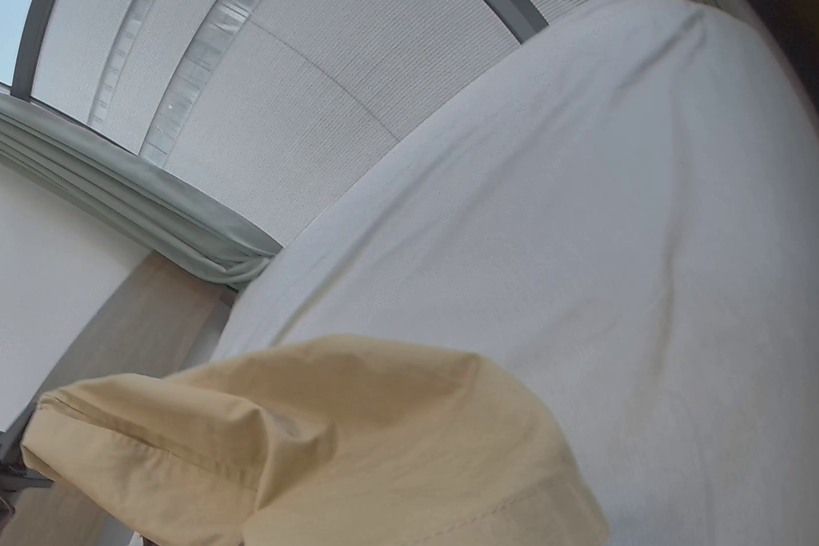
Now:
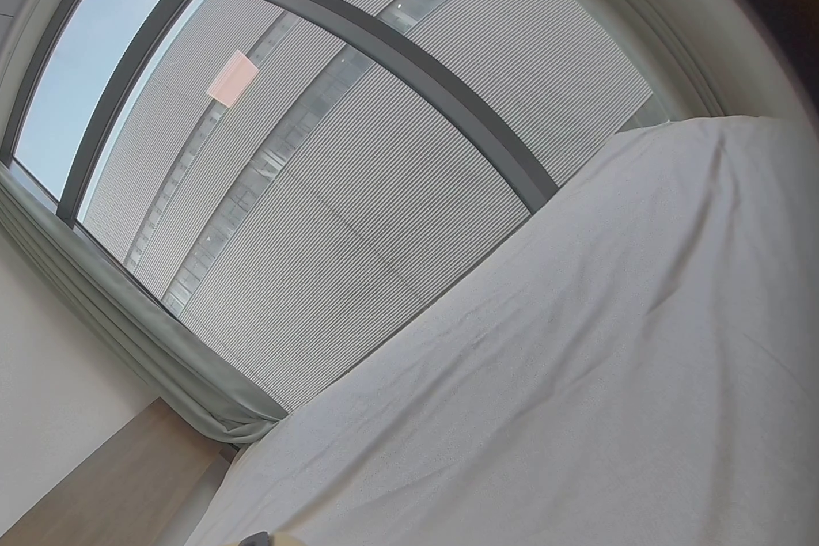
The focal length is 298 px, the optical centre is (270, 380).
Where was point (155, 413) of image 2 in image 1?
[152, 265]
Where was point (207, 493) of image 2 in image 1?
[213, 335]
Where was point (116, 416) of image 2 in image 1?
[112, 275]
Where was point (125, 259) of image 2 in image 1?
[89, 120]
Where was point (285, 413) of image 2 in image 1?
[280, 246]
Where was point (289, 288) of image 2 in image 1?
[274, 117]
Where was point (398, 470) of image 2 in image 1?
[404, 228]
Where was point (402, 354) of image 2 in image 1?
[397, 161]
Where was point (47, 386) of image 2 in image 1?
[37, 260]
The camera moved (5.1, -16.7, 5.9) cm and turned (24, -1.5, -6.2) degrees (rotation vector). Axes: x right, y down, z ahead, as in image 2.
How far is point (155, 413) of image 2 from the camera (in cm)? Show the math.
In image 1: (152, 265)
Lens distortion: too large to triangulate
Estimated depth ≈ 131.4 cm
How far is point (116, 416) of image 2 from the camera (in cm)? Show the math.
In image 1: (112, 275)
Lens distortion: too large to triangulate
Estimated depth ≈ 122.0 cm
